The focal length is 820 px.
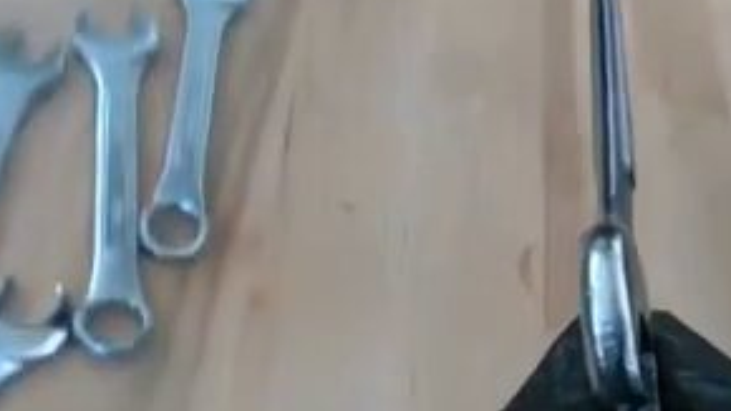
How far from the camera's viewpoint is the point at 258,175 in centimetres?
25.3

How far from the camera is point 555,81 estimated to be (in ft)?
1.004

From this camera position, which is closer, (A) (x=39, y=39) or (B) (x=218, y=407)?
(B) (x=218, y=407)

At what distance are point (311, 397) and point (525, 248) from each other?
8.6 centimetres

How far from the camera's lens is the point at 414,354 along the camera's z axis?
9.16 inches

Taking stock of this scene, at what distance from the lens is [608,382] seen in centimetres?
8.1

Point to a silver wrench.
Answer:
[601,124]

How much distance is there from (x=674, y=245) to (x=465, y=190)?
0.080 m

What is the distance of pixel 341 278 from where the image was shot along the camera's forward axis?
0.789 ft

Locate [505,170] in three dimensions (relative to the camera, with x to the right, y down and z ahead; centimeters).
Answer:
(4.9, -1.2, 27.7)

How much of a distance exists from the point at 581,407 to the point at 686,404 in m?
0.010

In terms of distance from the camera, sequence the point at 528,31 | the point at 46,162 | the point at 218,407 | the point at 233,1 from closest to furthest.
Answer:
the point at 218,407 → the point at 46,162 → the point at 233,1 → the point at 528,31

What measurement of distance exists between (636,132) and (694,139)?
0.027 meters

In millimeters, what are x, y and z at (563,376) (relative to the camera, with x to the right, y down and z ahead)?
(20, 18, 82)

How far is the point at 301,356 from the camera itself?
22.5 cm

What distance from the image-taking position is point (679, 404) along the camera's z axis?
0.242 feet

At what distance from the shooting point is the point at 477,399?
22.9 cm

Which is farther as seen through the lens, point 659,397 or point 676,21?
point 676,21
